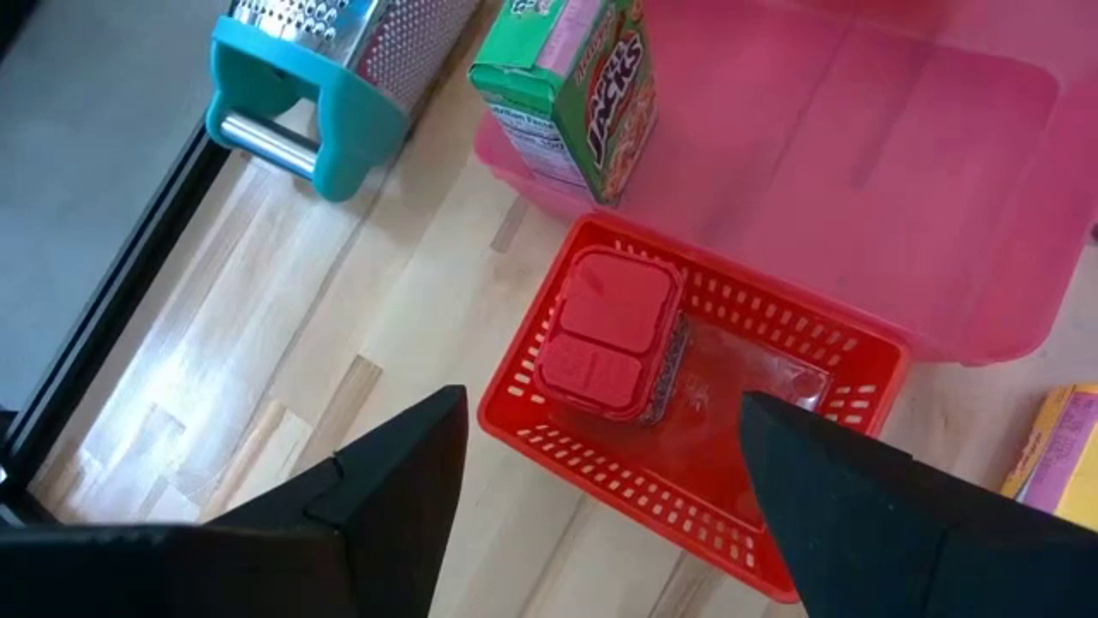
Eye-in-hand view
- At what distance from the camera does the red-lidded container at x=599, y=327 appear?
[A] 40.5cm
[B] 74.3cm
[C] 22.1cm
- C
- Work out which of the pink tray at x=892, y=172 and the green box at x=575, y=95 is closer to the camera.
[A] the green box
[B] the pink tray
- A
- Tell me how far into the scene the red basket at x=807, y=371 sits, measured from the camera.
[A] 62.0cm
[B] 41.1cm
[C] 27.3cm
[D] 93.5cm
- C
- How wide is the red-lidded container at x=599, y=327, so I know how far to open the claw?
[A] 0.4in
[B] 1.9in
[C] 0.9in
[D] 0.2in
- B
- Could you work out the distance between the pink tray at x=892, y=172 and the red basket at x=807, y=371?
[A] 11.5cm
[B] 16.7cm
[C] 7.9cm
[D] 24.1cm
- A
